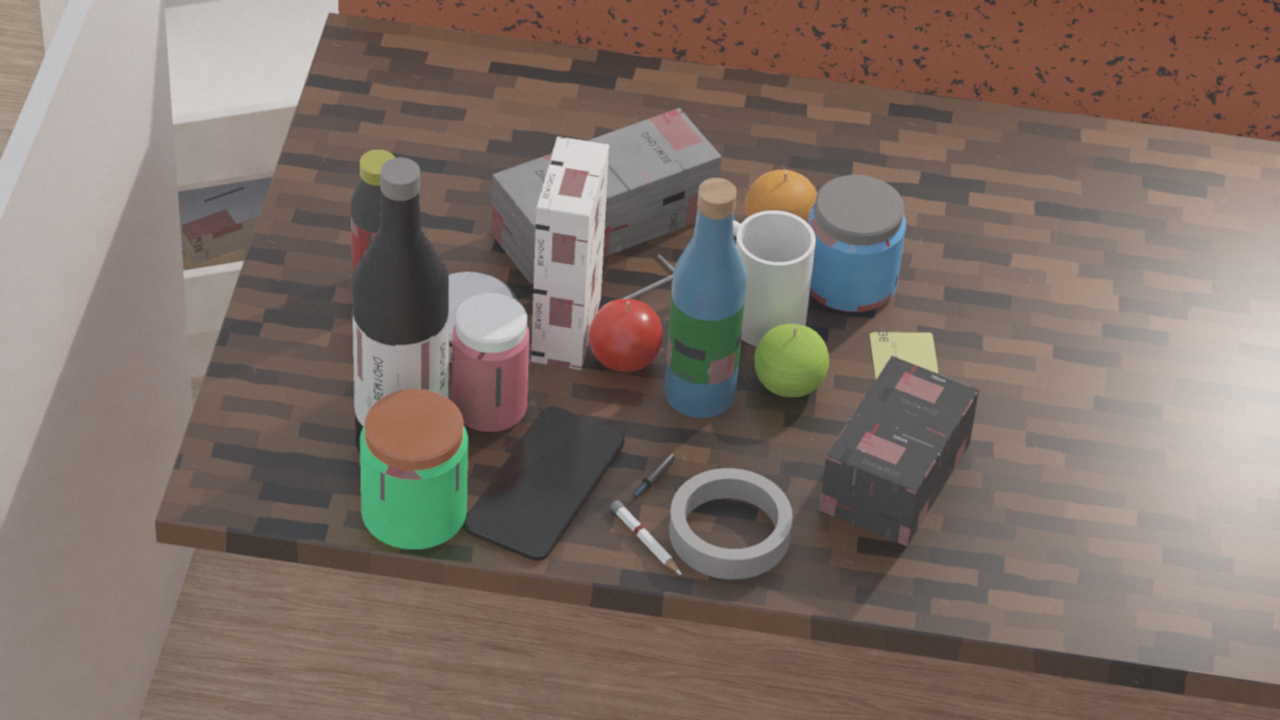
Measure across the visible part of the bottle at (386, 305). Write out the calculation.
Real size ≈ 7.4 cm
Edge pixels: (353, 306), (448, 305)
Apparent size = √((448 − 353)² + (306 − 305)²) = 95 px
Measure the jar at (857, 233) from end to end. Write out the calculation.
Real size ≈ 11.7 cm
Edge pixels: (857, 175), (857, 311)
Apparent size = 311 − 175 = 136 px
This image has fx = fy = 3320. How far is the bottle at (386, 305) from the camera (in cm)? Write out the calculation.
Depth = focal length × real size ÷ apparent size = 3320 × 7.4 ÷ 95 = 258.6 cm
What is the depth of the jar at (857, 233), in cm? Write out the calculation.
Depth = focal length × real size ÷ apparent size = 3320 × 11.7 ÷ 136 = 285.6 cm
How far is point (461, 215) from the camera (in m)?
2.94
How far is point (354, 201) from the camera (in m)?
2.78
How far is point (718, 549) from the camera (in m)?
2.65
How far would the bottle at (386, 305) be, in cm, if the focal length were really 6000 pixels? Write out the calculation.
Depth = focal length × real size ÷ apparent size = 6000 × 7.4 ÷ 95 = 467.4 cm
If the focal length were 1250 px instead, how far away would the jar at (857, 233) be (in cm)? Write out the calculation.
Depth = focal length × real size ÷ apparent size = 1250 × 11.7 ÷ 136 = 107.5 cm
